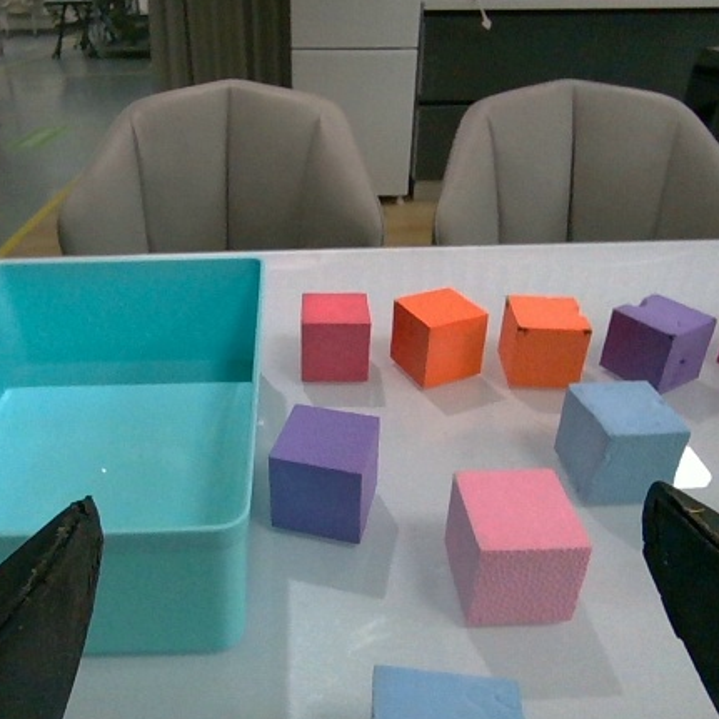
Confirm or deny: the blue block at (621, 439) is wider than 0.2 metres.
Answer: no
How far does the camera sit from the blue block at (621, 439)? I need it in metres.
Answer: 0.419 metres
